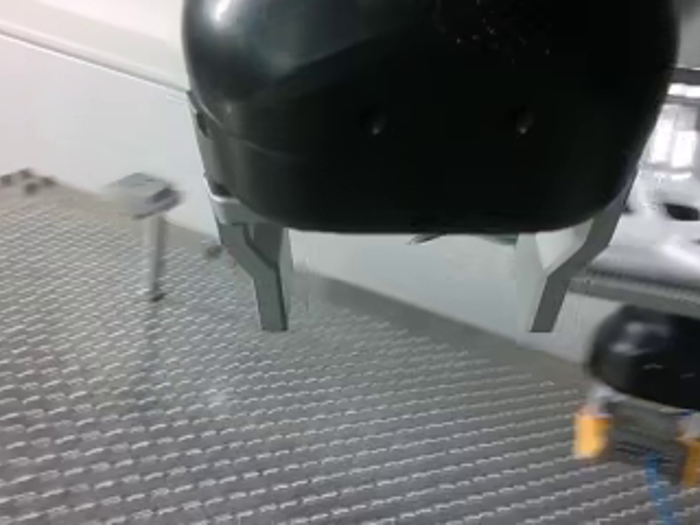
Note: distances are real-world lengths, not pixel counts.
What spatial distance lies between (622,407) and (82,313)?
40.5cm

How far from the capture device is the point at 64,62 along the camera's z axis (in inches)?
34.41

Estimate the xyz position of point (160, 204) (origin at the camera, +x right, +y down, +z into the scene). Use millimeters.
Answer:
(-141, -43, 501)

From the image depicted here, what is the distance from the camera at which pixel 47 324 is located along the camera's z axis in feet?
1.681

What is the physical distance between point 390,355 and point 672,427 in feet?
0.867

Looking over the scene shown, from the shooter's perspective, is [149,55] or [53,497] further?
[149,55]

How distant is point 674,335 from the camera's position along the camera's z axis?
0.339 m

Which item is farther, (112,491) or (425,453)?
(425,453)

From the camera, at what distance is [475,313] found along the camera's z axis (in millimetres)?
959

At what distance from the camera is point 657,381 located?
0.346 metres

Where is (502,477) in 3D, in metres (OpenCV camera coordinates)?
(0.110, 0.156, 0.475)

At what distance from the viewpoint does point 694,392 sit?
34.2 centimetres

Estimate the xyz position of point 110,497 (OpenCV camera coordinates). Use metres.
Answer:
(-0.137, 0.135, 0.379)

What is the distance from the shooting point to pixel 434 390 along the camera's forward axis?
55.5 cm

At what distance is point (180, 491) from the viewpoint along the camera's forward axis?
396 millimetres

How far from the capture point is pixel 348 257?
98.8 centimetres

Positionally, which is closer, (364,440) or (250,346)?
(364,440)

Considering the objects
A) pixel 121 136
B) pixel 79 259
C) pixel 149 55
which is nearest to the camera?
pixel 79 259

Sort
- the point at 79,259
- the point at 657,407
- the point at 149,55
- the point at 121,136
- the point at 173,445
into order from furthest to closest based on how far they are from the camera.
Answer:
the point at 121,136 > the point at 149,55 > the point at 79,259 > the point at 173,445 > the point at 657,407

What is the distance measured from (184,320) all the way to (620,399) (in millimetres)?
349

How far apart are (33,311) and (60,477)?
183 millimetres

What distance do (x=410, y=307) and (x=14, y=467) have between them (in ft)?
1.315

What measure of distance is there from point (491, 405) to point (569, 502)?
0.107 metres
